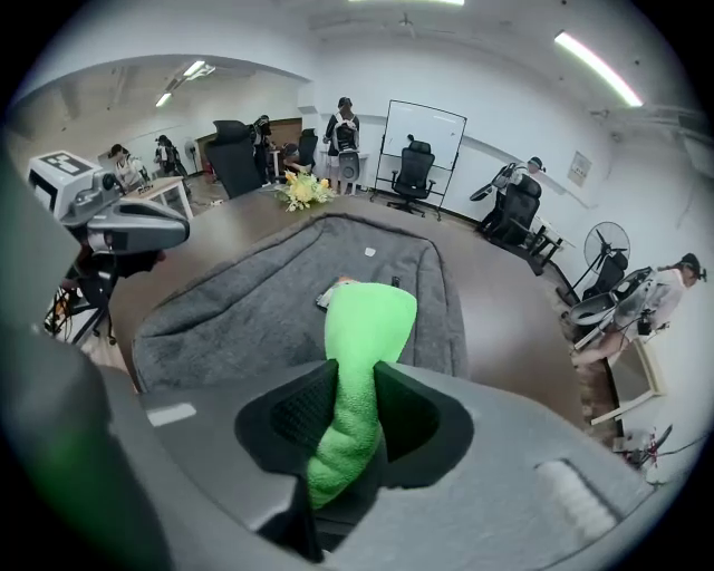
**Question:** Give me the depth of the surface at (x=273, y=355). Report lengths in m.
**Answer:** Approximately 0.151 m.

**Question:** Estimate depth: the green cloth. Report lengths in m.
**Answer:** The depth is 0.095 m.

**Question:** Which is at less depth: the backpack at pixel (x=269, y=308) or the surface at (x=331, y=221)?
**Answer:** The backpack at pixel (x=269, y=308) is the nearer one.

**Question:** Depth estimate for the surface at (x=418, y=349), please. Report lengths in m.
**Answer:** 0.172 m.

